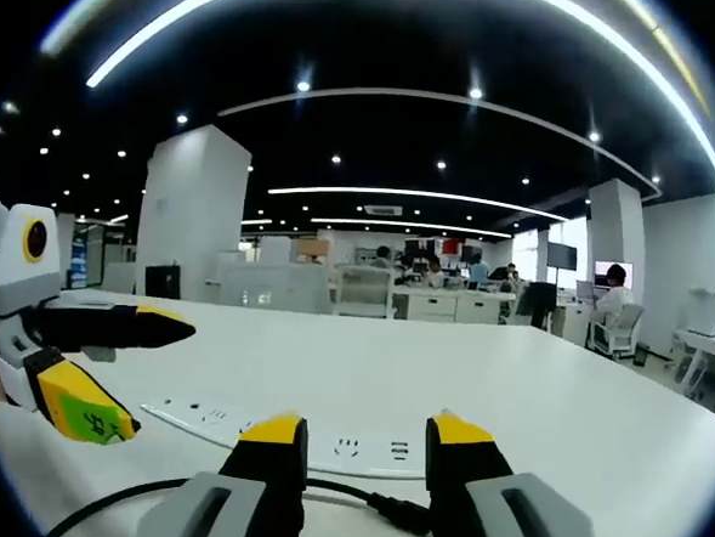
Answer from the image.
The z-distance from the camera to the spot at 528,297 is 1.75 m.
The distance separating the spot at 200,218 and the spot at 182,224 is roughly 0.23 m.
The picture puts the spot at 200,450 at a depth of 0.14 m.
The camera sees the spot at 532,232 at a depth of 4.99 m.
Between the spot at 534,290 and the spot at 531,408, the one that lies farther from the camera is the spot at 534,290.
